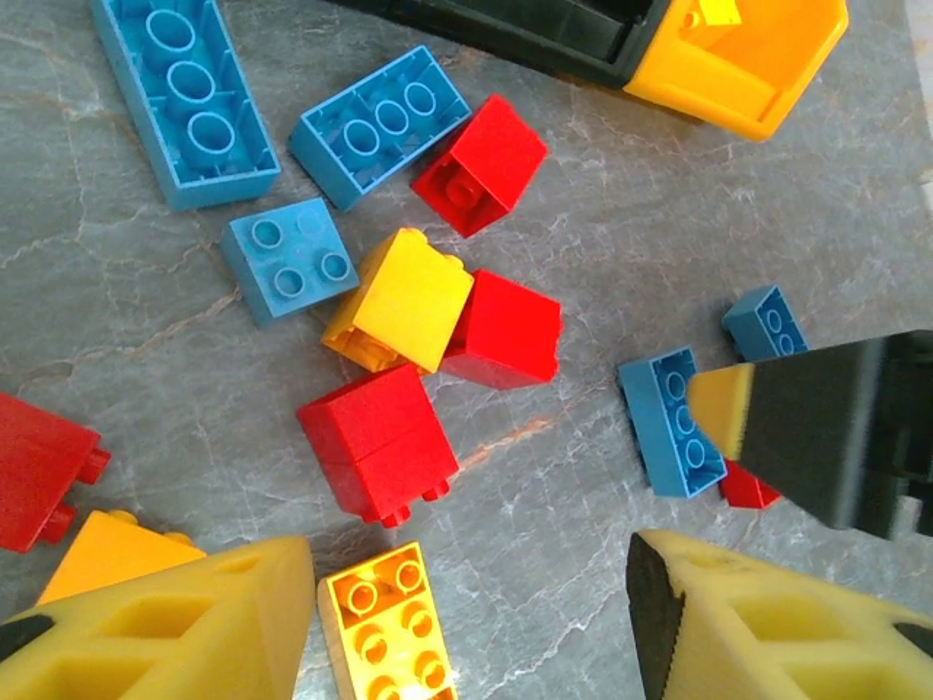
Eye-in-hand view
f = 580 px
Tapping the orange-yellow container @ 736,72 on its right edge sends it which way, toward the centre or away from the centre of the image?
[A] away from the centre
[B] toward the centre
[B]
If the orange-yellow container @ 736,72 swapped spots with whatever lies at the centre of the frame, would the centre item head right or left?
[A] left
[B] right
[B]
